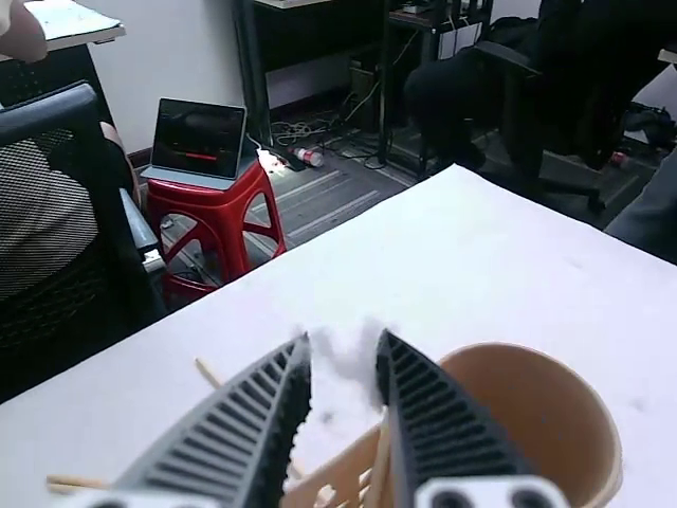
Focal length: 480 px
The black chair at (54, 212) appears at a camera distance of 22.1 inches.
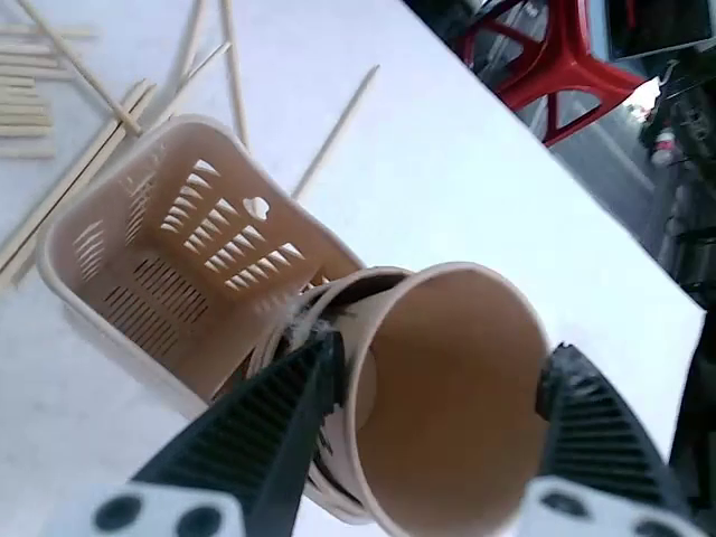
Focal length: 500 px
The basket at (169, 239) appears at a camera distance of 11.2 inches.
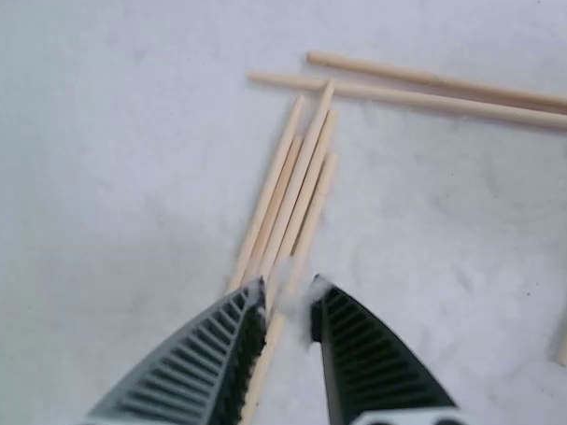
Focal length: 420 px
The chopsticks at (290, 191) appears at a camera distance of 7.8 inches.
